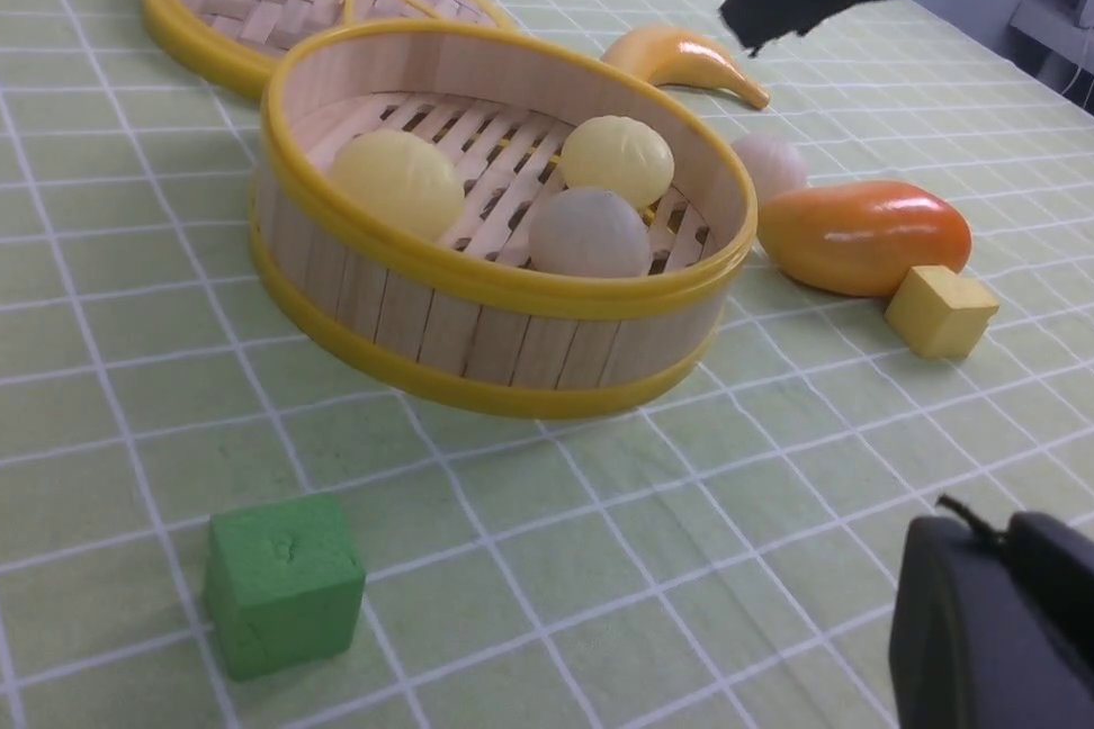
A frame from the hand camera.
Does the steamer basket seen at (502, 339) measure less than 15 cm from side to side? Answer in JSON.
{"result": false}
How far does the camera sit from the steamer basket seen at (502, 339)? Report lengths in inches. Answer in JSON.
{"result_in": 14.8}
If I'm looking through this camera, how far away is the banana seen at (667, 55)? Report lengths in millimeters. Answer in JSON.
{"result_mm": 672}
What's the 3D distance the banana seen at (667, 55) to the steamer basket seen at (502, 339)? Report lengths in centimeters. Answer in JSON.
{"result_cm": 36.0}
